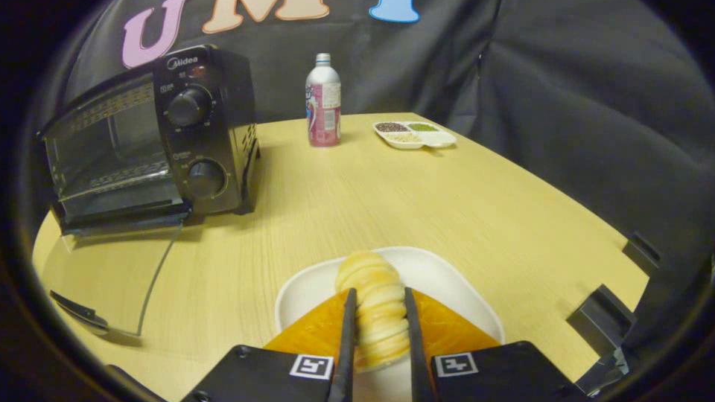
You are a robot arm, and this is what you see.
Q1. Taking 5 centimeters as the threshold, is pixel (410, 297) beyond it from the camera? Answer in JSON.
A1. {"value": true}

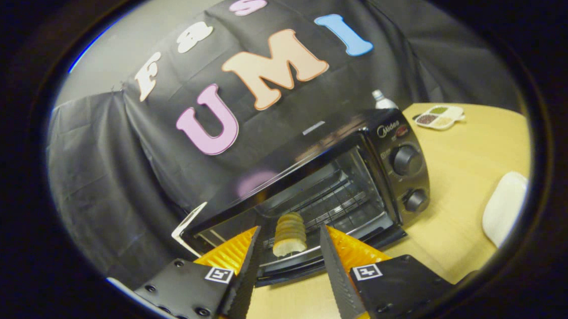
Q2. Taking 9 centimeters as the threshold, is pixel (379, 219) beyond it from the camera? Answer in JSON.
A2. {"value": true}

